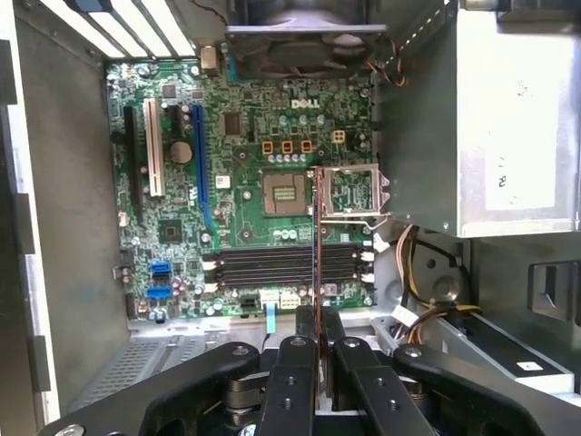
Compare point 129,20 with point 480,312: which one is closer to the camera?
It looks like point 129,20 is nearer.
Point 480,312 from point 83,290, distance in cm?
Approximately 35.4 cm.
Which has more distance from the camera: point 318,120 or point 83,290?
Point 318,120 is the farther one.
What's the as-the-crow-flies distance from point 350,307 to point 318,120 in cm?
About 18.7 cm, straight-line.
